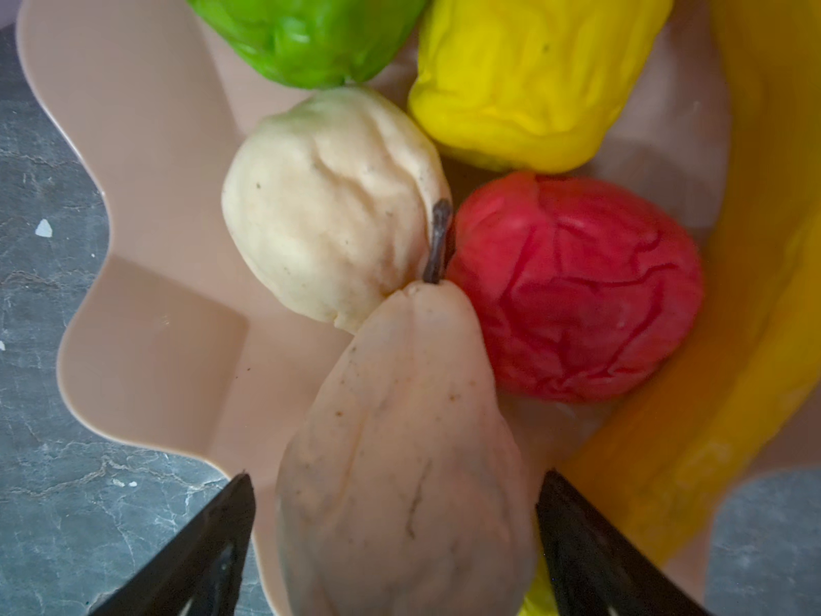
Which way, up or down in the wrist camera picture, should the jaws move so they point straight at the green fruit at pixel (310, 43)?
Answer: up
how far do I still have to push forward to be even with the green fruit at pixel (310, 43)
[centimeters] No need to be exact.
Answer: roughly 3 centimetres
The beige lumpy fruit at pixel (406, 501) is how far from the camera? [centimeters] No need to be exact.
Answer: roughly 7 centimetres
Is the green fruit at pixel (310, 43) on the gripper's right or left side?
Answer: left
